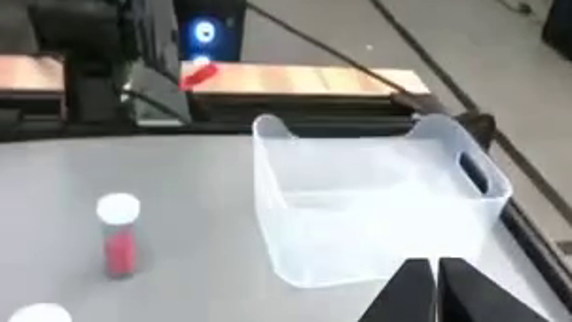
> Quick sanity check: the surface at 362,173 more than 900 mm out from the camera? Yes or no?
No.
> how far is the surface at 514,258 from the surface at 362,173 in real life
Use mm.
161 mm.
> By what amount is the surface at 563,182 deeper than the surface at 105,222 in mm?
1788 mm.
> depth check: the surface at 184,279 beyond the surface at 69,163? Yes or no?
No.
